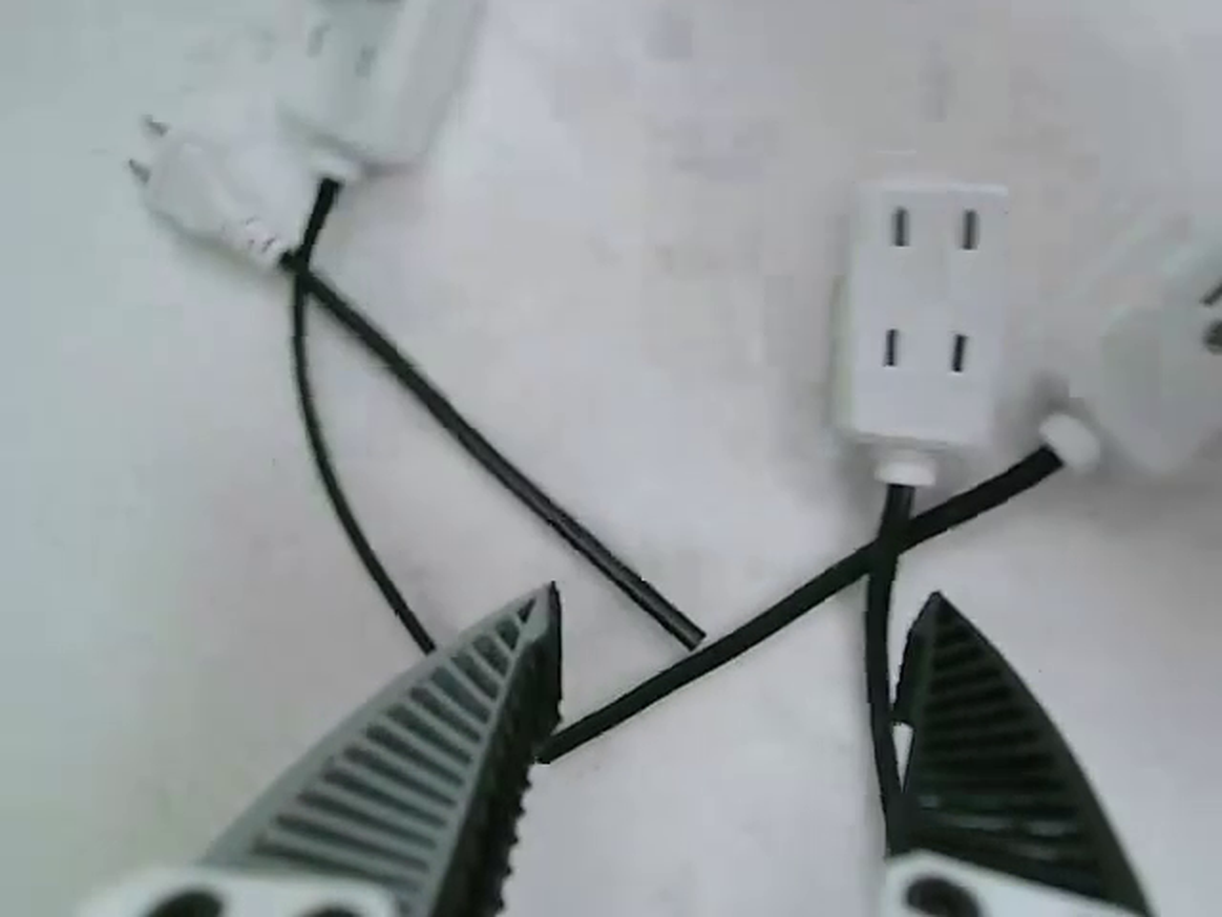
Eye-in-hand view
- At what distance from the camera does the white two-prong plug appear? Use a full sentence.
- Measured from the camera, the white two-prong plug is 0.189m away.
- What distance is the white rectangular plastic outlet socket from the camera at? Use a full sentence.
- Along the camera's viewing axis, the white rectangular plastic outlet socket is 0.159m out.
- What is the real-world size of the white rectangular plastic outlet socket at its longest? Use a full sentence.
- The estimate for the length of the white rectangular plastic outlet socket is 0.048m.
